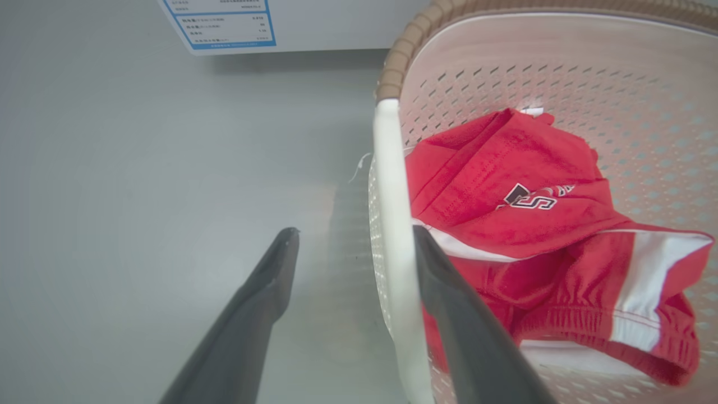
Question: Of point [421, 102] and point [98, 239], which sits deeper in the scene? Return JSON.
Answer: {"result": "point [98, 239]"}

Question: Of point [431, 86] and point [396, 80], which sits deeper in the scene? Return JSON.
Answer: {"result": "point [431, 86]"}

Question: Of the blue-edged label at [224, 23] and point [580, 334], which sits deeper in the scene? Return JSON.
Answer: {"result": "blue-edged label at [224, 23]"}

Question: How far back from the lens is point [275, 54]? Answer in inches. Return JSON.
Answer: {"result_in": 10.3}

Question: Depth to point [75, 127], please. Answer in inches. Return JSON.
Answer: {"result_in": 9.2}

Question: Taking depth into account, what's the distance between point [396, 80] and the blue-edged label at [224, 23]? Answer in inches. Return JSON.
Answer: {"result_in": 6.7}

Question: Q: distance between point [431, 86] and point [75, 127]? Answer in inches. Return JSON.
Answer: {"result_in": 12.2}

